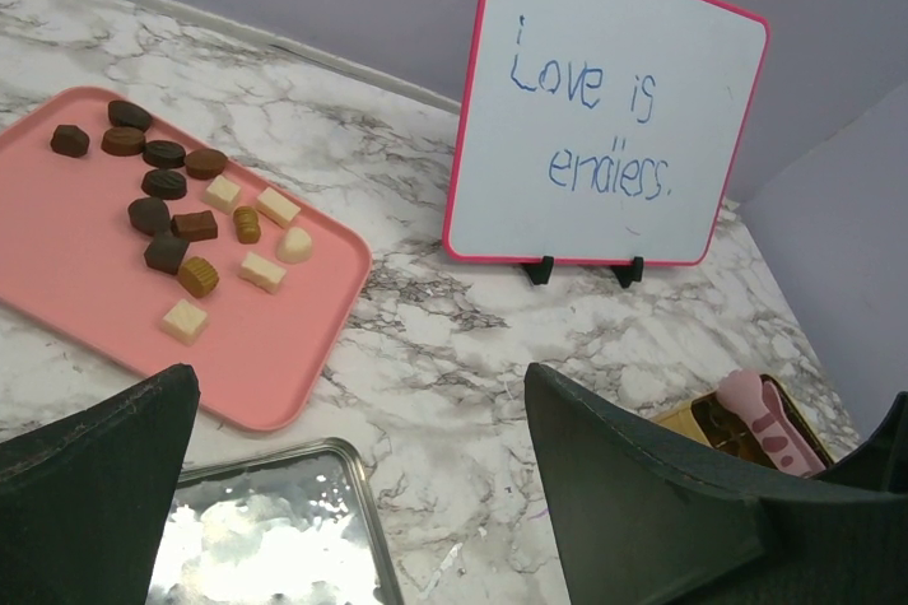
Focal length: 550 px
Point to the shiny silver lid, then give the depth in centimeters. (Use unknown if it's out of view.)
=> column 262, row 530, 36.1 cm
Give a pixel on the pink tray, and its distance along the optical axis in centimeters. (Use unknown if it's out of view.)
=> column 19, row 223, 40.3 cm
